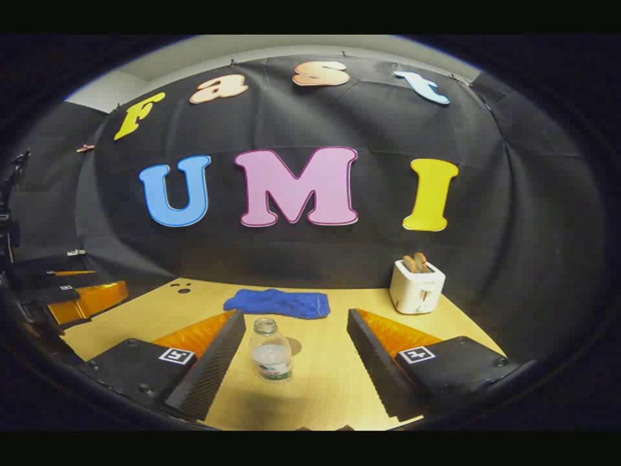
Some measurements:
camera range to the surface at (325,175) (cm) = 64.1
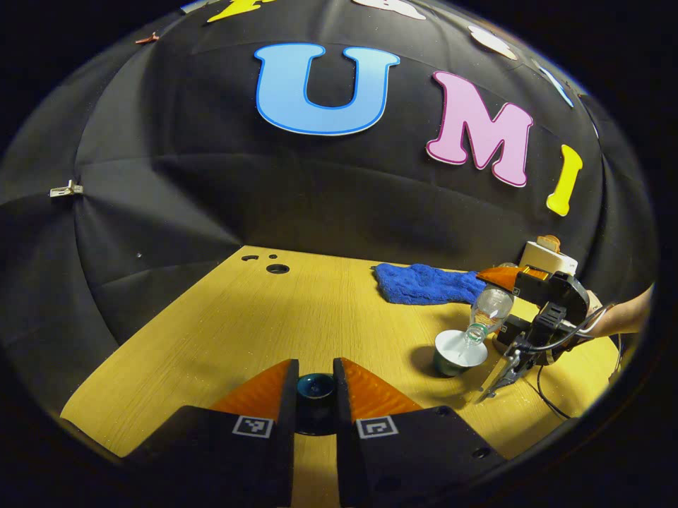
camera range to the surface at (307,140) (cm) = 43.4
